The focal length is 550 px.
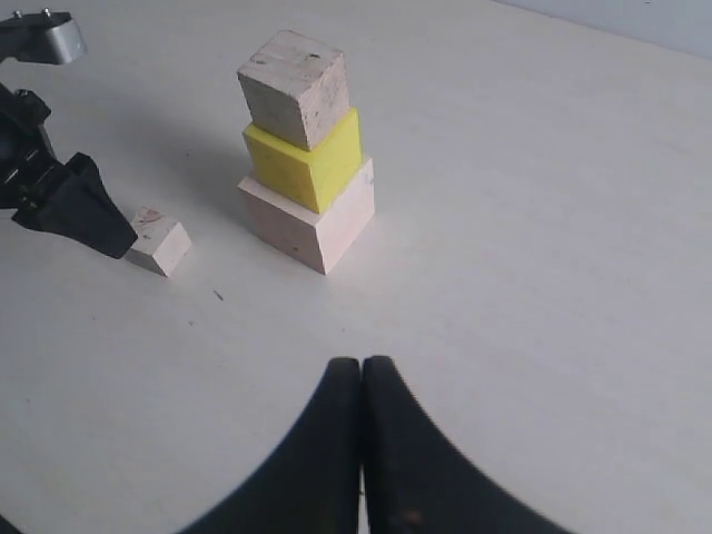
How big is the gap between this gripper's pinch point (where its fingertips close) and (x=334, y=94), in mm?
284

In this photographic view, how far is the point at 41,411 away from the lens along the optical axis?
44.7 cm

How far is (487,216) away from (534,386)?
0.163 meters

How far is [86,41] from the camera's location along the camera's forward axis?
0.698m

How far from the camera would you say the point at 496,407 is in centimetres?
41.9

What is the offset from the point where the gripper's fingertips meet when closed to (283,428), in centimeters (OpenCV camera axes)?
(-5.7, 10.7, 30.4)

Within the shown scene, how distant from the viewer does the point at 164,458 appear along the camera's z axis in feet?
1.375

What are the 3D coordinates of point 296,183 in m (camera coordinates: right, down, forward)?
(-0.044, -0.048, 0.411)

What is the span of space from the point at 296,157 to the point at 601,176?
1.022ft

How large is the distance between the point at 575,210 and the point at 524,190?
49mm

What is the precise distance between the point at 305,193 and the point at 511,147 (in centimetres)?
24.8

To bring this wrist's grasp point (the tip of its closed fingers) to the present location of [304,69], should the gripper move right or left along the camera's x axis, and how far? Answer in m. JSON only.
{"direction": "left", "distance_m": 0.034}

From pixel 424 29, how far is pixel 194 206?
1.145ft

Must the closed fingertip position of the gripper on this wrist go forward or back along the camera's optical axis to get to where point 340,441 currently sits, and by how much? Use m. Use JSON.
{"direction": "back", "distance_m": 0.038}

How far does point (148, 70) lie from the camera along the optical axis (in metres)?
0.662

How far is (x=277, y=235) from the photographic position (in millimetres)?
487

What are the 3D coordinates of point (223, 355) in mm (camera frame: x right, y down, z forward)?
(-110, 91, 461)

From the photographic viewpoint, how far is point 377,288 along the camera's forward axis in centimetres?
48.2

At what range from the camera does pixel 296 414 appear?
1.409 feet

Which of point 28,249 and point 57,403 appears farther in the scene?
point 28,249

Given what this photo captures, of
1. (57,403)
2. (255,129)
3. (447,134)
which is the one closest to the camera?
(255,129)

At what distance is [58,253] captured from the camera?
529mm

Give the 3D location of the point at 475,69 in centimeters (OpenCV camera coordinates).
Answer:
(13.6, -19.9, 62.0)

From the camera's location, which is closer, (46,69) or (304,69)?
(304,69)

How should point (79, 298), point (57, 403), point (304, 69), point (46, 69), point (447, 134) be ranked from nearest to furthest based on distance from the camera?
point (304, 69) < point (57, 403) < point (79, 298) < point (447, 134) < point (46, 69)

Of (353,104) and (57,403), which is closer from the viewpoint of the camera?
(57,403)

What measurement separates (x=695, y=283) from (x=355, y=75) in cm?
40.1
